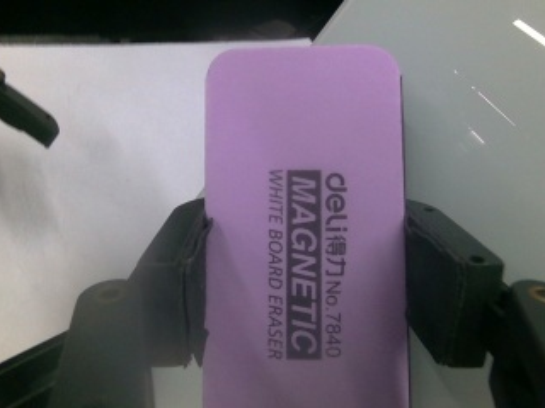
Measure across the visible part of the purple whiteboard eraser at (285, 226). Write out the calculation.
Real size ≈ 4.5 cm
Edges: (213, 226), (401, 226)
Size in pixels = 401 − 213 = 188 px
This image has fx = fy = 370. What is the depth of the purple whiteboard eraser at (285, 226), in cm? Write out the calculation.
Depth = focal length × real size / size in pixels = 370 × 4.5 / 188 = 8.9 cm
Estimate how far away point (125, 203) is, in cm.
29.6
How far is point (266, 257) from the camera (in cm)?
8.9
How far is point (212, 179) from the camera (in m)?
0.09
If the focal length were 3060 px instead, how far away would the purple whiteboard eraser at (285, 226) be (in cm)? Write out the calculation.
Depth = focal length × real size / size in pixels = 3060 × 4.5 / 188 = 73.2 cm
